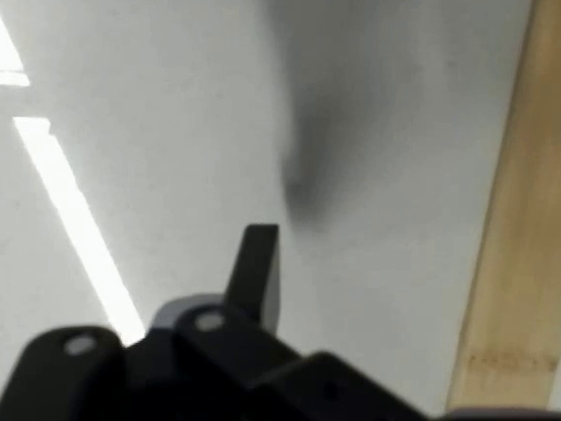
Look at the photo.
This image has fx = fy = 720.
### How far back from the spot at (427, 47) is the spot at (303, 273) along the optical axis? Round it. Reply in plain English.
The gap is 0.03 m.

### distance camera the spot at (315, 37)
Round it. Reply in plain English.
About 0.14 m from the camera.

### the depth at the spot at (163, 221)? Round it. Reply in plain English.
I'd say 0.17 m.

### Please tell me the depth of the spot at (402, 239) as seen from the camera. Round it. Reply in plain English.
The camera is 0.17 m from the spot at (402, 239).

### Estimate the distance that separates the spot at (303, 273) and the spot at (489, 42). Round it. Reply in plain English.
It comes to 0.07 m.

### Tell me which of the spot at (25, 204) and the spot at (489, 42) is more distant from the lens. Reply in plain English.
The spot at (25, 204) is more distant.

